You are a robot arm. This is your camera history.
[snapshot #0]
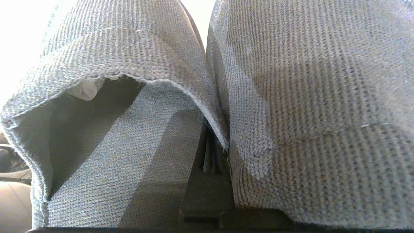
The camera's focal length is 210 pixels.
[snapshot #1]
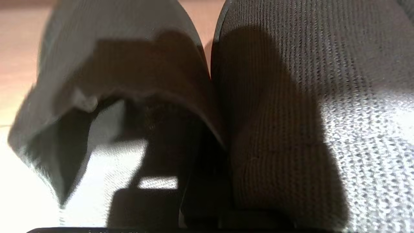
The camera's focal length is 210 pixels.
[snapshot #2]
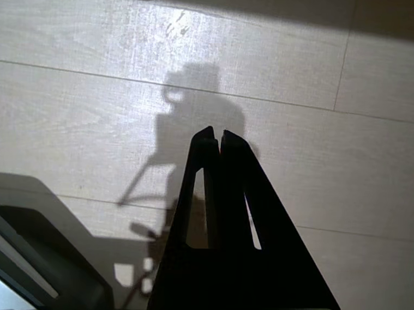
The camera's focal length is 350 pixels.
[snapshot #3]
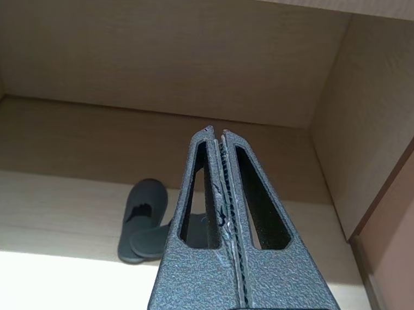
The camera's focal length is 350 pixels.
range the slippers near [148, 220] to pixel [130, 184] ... 17.2 cm
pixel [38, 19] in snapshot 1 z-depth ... 35.8 cm
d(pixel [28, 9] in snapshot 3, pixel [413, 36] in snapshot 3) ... 111.2 cm
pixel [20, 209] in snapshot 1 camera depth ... 36.1 cm
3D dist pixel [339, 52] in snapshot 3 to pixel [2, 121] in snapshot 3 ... 117.2 cm
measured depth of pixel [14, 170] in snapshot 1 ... 35.7 cm
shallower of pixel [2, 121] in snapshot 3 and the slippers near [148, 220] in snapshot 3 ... The slippers near [148, 220] in snapshot 3
